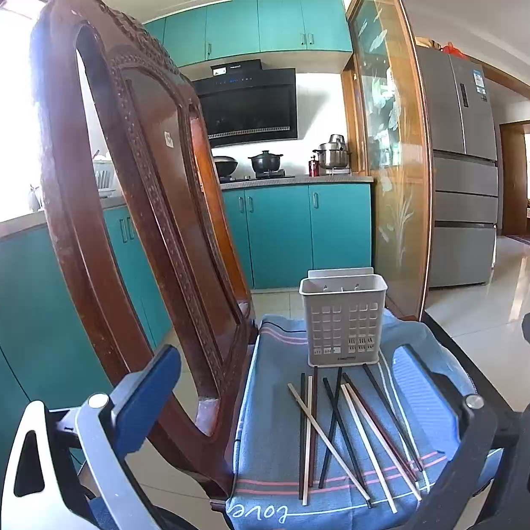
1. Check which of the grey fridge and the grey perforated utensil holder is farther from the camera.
The grey fridge
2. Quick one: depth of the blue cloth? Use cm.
Roughly 32.7 cm
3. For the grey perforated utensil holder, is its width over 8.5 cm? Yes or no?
Yes
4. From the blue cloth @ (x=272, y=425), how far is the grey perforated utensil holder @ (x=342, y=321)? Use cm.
Roughly 20.0 cm
